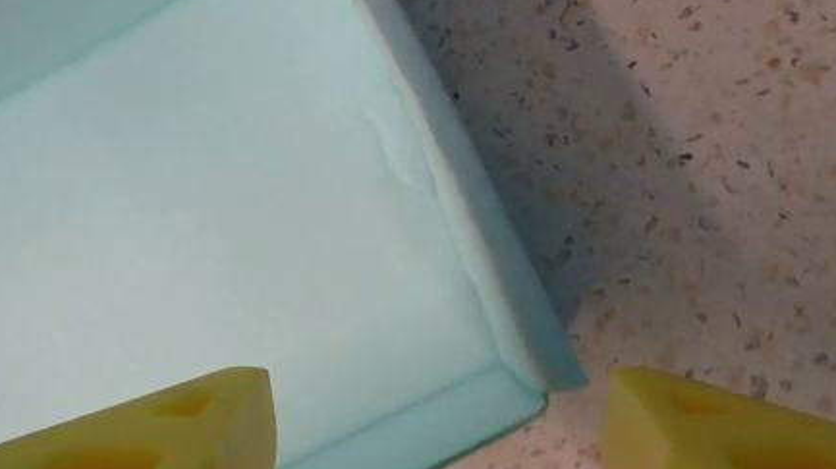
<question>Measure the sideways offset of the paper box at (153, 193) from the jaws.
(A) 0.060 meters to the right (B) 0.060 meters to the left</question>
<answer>B</answer>
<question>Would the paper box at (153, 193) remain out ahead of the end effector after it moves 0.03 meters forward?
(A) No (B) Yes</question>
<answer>B</answer>
